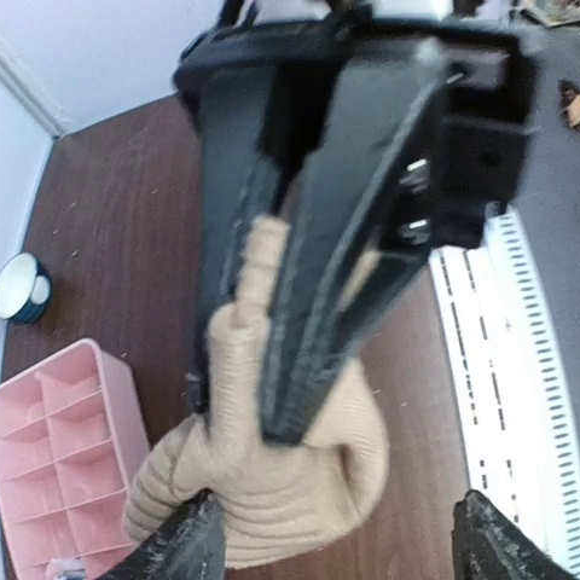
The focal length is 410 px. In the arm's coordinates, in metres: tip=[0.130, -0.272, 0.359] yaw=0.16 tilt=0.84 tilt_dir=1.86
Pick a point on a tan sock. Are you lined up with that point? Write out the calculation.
Tan sock: pixel (290, 500)
Where the gripper would land, going straight down: (342, 510)
Gap right in the picture: about -0.011 m
Gap up in the picture: about 0.003 m
Picture right, in the arm's axes = (cos(yaw), sin(yaw)) = (cos(0.16), sin(0.16)) = (0.987, 0.159)
Picture up, in the arm's axes = (-sin(yaw), cos(yaw)) = (-0.159, 0.987)
Move = gap right * picture right + gap up * picture up = -0.011 * (0.987, 0.159) + 0.003 * (-0.159, 0.987) = (-0.011, 0.001) m
New position = tip + move = (0.130, -0.272) + (-0.011, 0.001) = (0.119, -0.271) m
Distance to move = sqrt((-0.011)^2 + 0.001^2) = 0.011 m
Lined up (within 0.02 m)? 0.011 < 0.02, so yes
